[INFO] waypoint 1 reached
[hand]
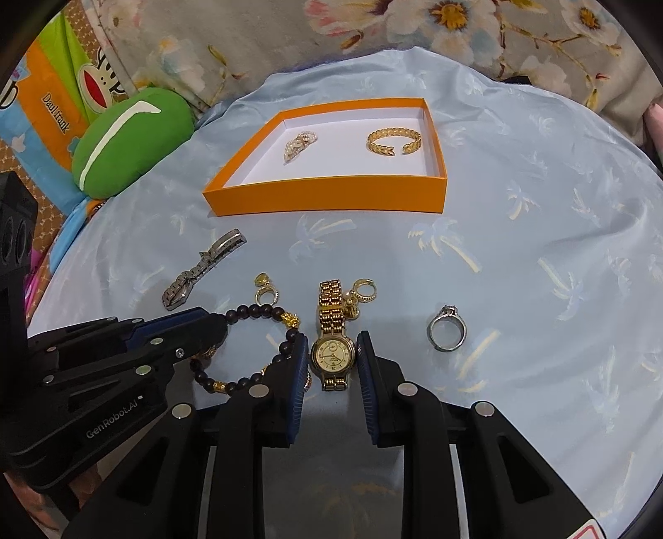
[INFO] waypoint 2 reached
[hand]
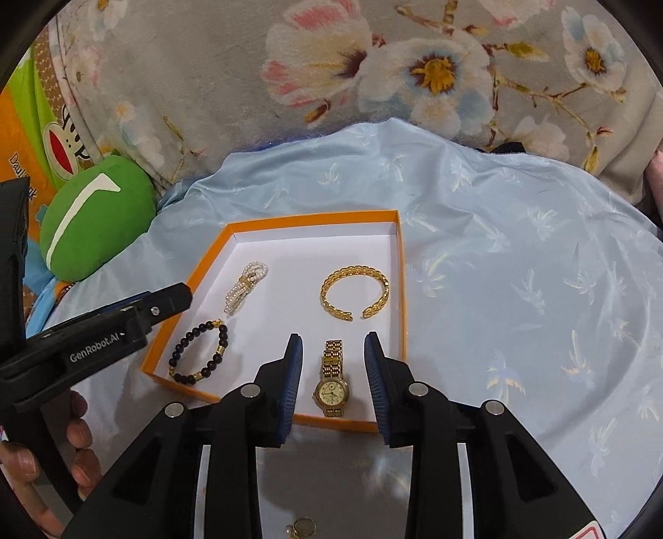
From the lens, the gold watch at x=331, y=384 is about 16 centimeters away.
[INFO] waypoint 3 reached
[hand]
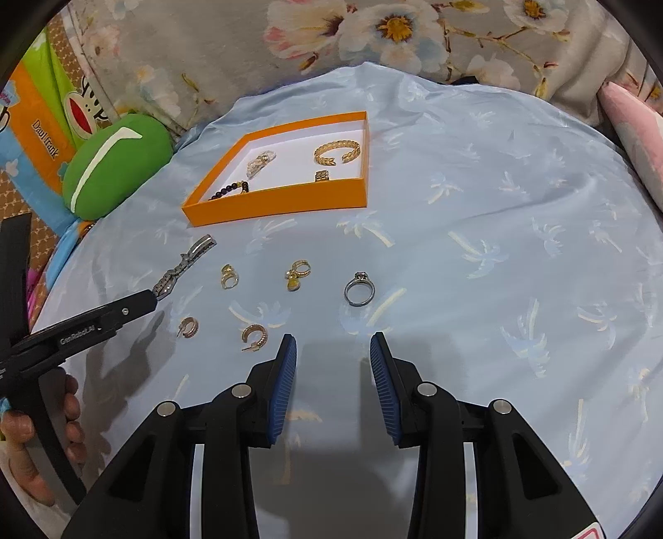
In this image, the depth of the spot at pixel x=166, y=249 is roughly 26 centimeters.
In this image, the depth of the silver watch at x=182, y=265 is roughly 22 centimeters.
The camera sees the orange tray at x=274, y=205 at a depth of 24 centimeters.
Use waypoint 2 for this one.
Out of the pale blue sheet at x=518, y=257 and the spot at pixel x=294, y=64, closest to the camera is the pale blue sheet at x=518, y=257.
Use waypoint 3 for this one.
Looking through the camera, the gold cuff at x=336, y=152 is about 31 centimeters away.
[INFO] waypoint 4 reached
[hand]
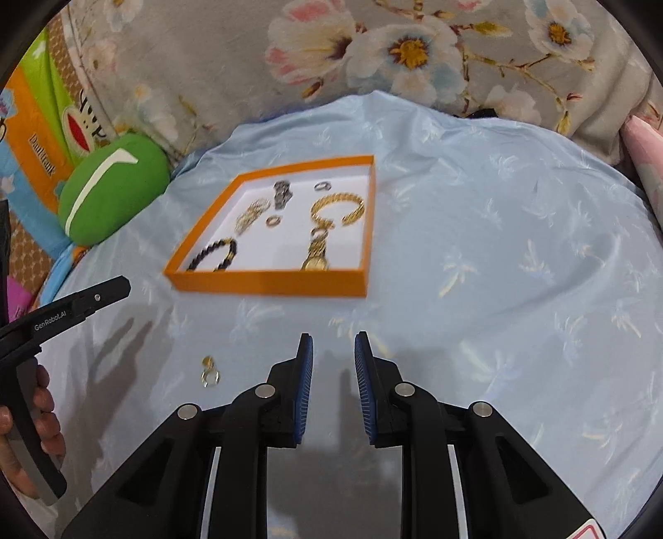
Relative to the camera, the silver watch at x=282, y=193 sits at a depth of 32 centimeters.
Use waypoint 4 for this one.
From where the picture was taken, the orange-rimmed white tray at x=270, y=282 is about 20 centimeters away.
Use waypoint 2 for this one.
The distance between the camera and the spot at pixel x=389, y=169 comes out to 32 centimeters.
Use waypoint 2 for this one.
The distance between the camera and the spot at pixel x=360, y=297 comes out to 22 centimeters.
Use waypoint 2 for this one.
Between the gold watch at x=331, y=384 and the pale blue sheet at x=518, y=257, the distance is 22 centimeters.
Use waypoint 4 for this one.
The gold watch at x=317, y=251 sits 24 centimeters from the camera.
